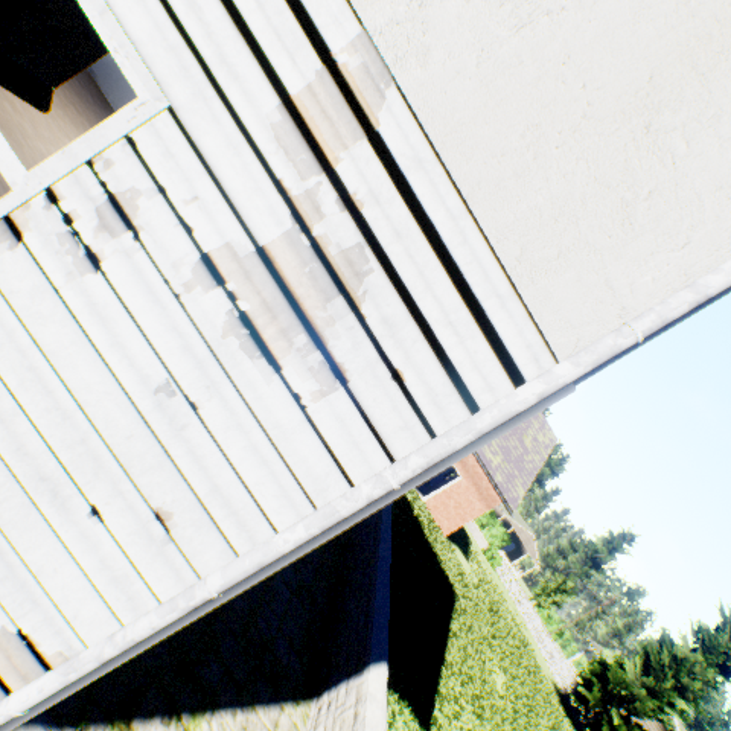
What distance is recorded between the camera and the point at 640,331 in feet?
7.00

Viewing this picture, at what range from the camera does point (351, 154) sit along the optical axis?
2315mm

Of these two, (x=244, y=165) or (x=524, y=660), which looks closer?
(x=244, y=165)

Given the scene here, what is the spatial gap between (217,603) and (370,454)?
1093 mm

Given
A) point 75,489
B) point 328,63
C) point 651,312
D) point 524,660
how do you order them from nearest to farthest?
point 651,312 → point 328,63 → point 75,489 → point 524,660

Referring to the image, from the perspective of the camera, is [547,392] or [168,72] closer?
[547,392]

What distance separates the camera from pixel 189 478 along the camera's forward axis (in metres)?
2.45

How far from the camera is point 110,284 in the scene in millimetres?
2422

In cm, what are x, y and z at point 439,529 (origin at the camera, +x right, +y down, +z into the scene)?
(335, 733, 2118)

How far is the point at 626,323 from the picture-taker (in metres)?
2.17

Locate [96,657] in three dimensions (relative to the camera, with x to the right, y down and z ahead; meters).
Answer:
(-1.30, 1.42, 2.39)

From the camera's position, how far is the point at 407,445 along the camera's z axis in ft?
7.77

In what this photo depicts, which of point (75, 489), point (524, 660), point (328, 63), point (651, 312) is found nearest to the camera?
point (651, 312)

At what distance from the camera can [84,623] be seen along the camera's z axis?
253cm

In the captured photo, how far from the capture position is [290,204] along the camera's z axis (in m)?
2.34

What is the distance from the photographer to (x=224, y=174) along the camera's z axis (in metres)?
2.36

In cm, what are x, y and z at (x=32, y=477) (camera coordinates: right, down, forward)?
(-163, 56, 250)

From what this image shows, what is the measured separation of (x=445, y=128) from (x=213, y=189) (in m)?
1.11

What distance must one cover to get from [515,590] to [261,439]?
45793 millimetres

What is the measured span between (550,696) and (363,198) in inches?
1134

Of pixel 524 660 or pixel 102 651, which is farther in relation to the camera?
pixel 524 660

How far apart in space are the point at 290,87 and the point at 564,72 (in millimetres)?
1248

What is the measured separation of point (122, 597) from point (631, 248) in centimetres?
304
